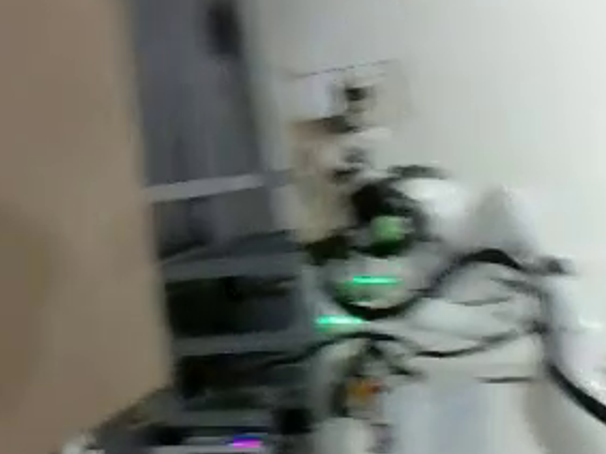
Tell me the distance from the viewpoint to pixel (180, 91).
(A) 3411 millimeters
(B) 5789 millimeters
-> A
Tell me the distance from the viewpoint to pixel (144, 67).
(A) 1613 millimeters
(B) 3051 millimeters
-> B
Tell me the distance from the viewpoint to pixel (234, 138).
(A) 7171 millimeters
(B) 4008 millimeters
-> B
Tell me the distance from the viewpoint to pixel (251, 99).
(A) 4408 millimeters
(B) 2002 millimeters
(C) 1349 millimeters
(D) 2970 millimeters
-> A
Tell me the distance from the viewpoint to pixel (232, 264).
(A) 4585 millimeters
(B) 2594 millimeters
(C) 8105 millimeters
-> B
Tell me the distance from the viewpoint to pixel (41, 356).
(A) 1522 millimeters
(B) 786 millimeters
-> B
